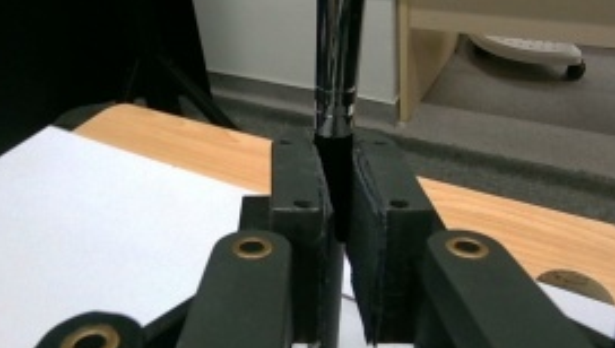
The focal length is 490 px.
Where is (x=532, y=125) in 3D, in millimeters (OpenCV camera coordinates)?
(682, -150, 1513)

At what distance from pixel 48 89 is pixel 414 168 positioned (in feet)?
3.372

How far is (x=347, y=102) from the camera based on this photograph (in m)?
0.095

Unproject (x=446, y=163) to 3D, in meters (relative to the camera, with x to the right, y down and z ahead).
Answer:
(0.390, -0.031, 1.405)

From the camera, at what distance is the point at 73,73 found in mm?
1328

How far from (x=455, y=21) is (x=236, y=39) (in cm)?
73.0

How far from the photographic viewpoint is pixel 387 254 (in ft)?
0.260

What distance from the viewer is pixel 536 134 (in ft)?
4.826

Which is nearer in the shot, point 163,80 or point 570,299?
point 570,299

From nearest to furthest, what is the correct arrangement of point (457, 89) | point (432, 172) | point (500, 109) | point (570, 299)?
1. point (570, 299)
2. point (432, 172)
3. point (500, 109)
4. point (457, 89)

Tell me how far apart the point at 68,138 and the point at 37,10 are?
0.858 m

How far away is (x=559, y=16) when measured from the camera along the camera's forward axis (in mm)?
1194

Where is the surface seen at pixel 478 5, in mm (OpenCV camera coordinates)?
(443, -439, 1268)

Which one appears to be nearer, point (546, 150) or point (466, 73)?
point (546, 150)

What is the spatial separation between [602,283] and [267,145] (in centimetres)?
31.5

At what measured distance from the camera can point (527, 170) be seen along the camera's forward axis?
1.351 meters

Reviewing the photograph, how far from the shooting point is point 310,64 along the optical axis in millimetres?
1582

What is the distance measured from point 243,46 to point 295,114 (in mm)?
296

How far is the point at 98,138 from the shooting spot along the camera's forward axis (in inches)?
22.21

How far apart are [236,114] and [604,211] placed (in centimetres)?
112.6

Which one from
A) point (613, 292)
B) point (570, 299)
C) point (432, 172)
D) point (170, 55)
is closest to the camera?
point (570, 299)

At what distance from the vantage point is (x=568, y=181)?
1.307 m
